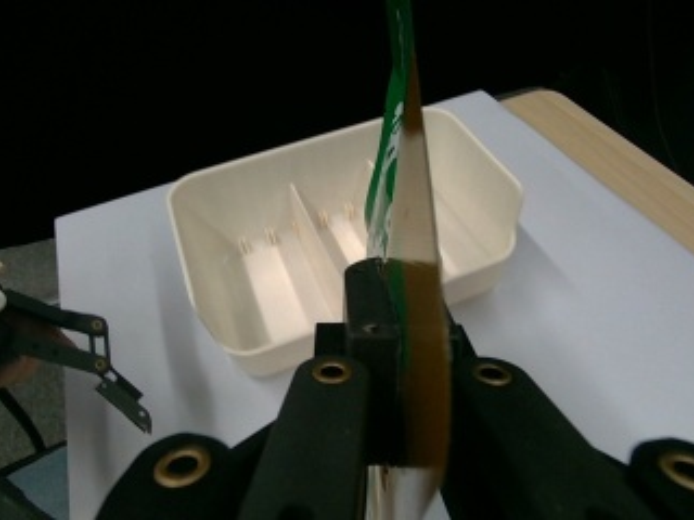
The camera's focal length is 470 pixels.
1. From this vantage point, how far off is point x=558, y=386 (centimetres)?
32.5 cm.
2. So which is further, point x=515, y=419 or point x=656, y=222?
Point x=656, y=222.
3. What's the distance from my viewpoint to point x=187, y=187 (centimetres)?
35.6 cm.
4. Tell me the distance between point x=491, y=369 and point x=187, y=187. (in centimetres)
32.6 cm.
